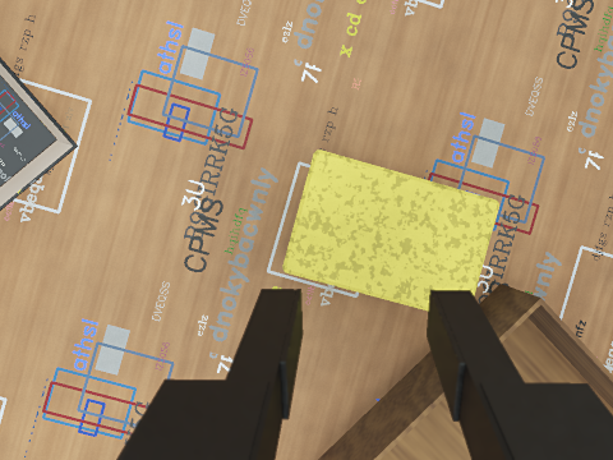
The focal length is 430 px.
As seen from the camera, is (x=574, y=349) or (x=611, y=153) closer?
(x=574, y=349)

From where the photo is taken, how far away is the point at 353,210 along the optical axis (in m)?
0.214

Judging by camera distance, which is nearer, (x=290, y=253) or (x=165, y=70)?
(x=290, y=253)

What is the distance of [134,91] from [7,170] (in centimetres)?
7.7

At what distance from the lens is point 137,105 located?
252 mm

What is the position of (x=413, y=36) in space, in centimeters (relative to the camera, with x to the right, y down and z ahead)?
(6.2, -11.3, 24.6)

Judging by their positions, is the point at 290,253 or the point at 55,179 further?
the point at 55,179

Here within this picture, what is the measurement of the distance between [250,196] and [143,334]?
0.101 metres

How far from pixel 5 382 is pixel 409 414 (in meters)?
0.227

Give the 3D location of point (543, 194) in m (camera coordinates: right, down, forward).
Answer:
(0.142, -0.021, 0.246)

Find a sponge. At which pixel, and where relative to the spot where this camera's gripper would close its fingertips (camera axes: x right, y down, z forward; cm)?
[387,231], offset (2.5, -2.1, 9.7)

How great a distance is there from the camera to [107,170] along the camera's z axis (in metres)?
0.253

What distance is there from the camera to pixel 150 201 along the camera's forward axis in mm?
253

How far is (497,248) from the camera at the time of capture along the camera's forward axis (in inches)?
9.76

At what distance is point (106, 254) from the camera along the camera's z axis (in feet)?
0.834

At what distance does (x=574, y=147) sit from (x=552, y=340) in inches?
4.53

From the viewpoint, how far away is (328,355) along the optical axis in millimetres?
252

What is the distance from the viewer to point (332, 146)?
0.249 m
